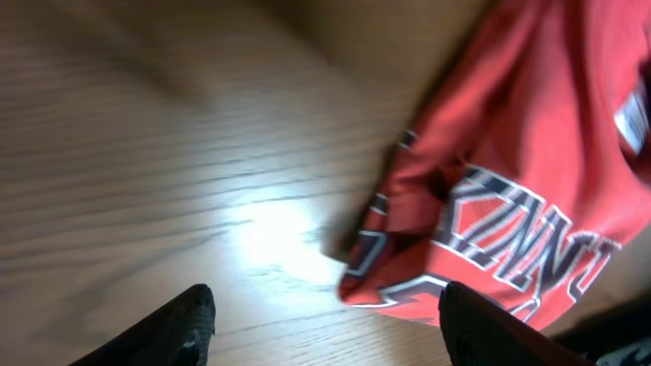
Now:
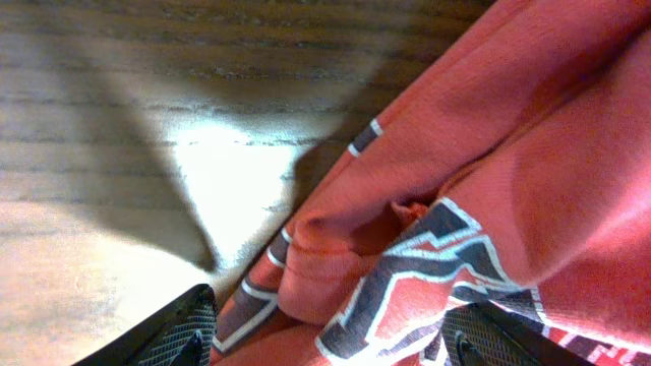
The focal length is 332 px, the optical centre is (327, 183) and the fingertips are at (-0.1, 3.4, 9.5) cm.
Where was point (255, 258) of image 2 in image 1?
[362, 215]
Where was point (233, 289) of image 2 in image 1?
[353, 237]
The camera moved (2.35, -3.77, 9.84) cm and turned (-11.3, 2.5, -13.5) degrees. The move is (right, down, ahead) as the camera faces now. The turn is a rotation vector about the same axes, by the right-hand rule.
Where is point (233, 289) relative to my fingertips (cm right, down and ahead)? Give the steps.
Same point in image 1: (353, 237)
Lens distortion: small
Without the rotation = (353, 237) rotated by (11.3, -2.5, 13.5) degrees = (333, 174)
Shift in y = 174 - 289 = -115 px
Pixels from centre = 174 - 183 = -9 px
Depth = (focal length * move down - pixels from centre * move ahead) / shift = (332 * (-3.77) - (-9) * 9.84) / (-115) = (-1251.64 - (-88.56)) / (-115) = -1163.08 / (-115) = 10.1 cm
Right of the camera = (x - centre x) * depth / focal length = (233 - 327) * 10.1 / 332 = -2.9 cm
Down from the camera = (y - centre y) * depth / focal length = (289 - 183) * 10.1 / 332 = 3.2 cm
Offset = (right, down, depth) - fingertips = (-2.9, 3.2, 10.1) - (-0.1, 3.4, 9.5) = (-2.8, -0.2, 0.6) cm
Between the fingers? maybe
